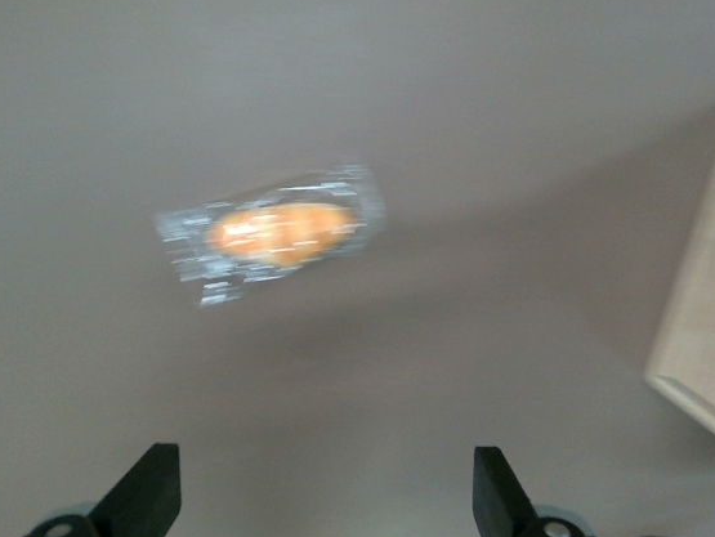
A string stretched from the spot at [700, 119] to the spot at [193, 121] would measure 20.2 in.
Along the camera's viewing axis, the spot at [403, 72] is 18.7 in out.
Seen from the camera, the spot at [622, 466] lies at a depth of 24.3 in.
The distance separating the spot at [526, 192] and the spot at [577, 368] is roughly 8.7 in.
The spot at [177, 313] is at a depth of 20.1 in.
